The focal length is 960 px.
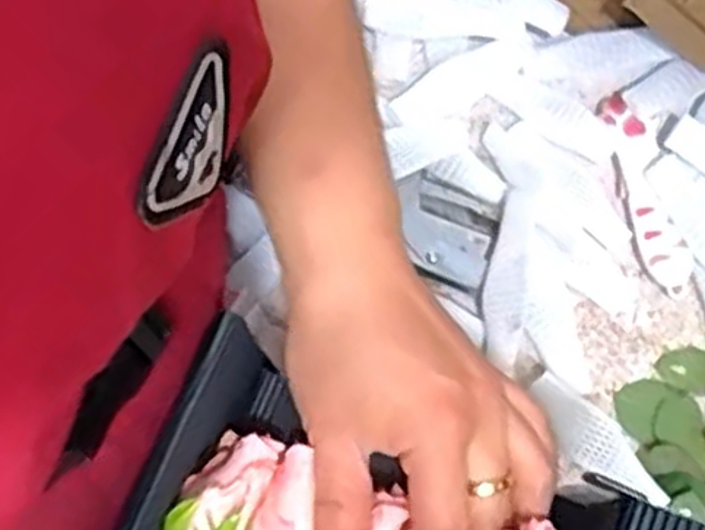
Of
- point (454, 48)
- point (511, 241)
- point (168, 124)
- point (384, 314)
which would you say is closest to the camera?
point (168, 124)

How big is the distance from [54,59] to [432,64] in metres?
0.387

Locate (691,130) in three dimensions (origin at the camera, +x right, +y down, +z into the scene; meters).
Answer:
(0.187, -0.074, 0.524)

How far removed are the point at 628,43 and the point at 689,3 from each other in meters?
0.081

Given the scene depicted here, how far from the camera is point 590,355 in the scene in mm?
513

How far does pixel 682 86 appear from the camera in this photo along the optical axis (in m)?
0.538

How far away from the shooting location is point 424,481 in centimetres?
32.0

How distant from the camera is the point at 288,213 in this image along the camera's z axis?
0.340 m

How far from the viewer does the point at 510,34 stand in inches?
20.96

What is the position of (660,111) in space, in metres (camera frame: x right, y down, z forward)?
(0.170, -0.085, 0.525)

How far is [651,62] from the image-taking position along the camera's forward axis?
540 mm

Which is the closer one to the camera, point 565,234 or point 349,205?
point 349,205

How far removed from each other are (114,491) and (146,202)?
19.1cm

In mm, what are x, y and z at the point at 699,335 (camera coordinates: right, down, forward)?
(192, 39, 519)

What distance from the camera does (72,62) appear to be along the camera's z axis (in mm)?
190

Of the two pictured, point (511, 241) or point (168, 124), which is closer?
point (168, 124)

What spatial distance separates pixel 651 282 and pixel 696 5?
14.6 cm

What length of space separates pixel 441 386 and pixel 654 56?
0.305 meters

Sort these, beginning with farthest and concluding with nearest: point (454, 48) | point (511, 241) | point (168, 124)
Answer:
point (454, 48) → point (511, 241) → point (168, 124)

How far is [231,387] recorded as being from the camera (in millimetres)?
380

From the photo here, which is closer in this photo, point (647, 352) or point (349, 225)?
point (349, 225)

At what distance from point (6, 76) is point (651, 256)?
40.4cm

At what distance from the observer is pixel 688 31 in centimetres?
49.5
